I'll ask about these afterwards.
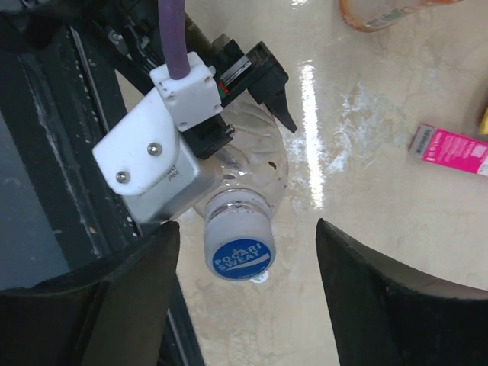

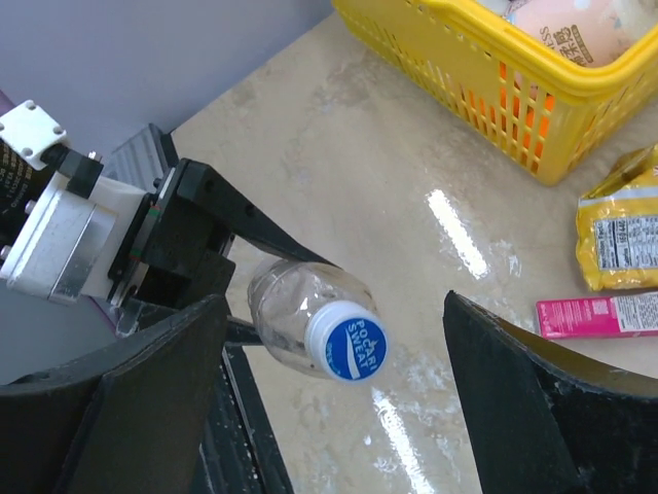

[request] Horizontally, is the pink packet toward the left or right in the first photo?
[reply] Right
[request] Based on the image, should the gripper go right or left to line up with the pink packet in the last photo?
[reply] Right
